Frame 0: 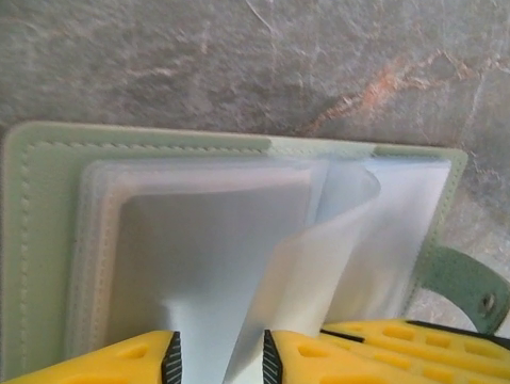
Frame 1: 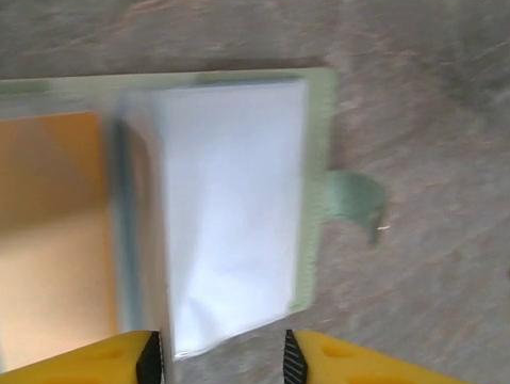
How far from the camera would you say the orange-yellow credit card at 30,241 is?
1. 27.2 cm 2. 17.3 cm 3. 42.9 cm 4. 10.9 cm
4. 10.9 cm
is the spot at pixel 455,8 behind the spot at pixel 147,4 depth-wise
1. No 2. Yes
2. Yes
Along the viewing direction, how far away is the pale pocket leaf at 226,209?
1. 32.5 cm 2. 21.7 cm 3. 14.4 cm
3. 14.4 cm
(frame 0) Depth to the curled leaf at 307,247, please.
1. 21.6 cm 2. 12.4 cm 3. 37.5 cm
2. 12.4 cm
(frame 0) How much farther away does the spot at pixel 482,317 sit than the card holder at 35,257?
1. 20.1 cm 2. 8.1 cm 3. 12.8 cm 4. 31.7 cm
2. 8.1 cm
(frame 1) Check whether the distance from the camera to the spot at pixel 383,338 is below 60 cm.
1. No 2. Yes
2. Yes
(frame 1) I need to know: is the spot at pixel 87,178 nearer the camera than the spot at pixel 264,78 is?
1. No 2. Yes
2. Yes
